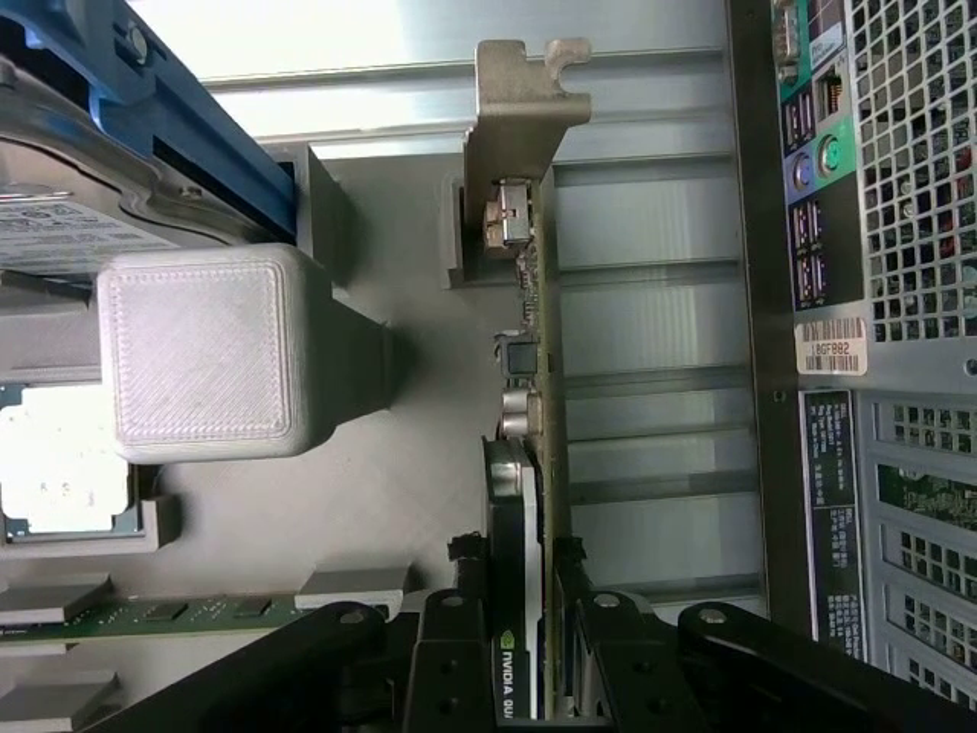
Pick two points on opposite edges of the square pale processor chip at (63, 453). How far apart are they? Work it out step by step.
True size ≈ 4.8 cm
Opposite edges: (61, 388), (66, 530)
Size in pixels = sqrt((66 - 61)^2 + (530 - 388)^2) = 142 px
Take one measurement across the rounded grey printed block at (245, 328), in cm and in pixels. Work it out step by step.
True size ≈ 2.8 cm
Opposite edges: (240, 247), (255, 459)
Size in pixels = sqrt((255 - 240)^2 + (459 - 247)^2) = 213 px
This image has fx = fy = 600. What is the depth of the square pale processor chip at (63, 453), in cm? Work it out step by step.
Distance = focal length * true size / size in pixels = 600 * 4.8 / 142 = 20.3 cm
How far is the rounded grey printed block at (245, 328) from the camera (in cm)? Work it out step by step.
Distance = focal length * true size / size in pixels = 600 * 2.8 / 213 = 7.9 cm
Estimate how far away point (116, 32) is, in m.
0.088
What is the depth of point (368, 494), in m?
0.219
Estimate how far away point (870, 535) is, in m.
0.204
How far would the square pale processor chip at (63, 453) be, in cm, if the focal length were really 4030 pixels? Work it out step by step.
Distance = focal length * true size / size in pixels = 4030 * 4.8 / 142 = 136.2 cm
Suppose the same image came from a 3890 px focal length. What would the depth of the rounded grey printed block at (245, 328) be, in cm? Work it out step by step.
Distance = focal length * true size / size in pixels = 3890 * 2.8 / 213 = 51.1 cm
